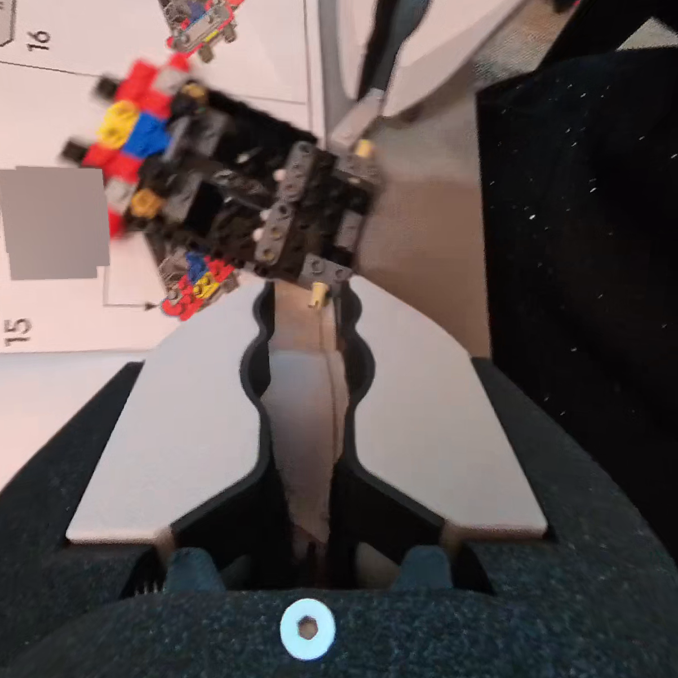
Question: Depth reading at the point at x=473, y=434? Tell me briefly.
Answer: 8.0 centimetres from the camera.

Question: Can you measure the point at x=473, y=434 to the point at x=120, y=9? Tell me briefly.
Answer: The distance is about 18.1 centimetres.

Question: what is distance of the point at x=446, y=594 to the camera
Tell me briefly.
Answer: Estimated at 5.6 centimetres.

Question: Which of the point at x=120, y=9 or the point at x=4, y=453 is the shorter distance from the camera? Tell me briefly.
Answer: That's the point at x=4, y=453.

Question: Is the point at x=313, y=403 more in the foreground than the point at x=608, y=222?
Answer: yep

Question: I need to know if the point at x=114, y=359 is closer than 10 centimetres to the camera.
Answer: nope

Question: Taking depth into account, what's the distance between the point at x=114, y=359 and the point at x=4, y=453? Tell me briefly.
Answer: Approximately 3.8 centimetres.

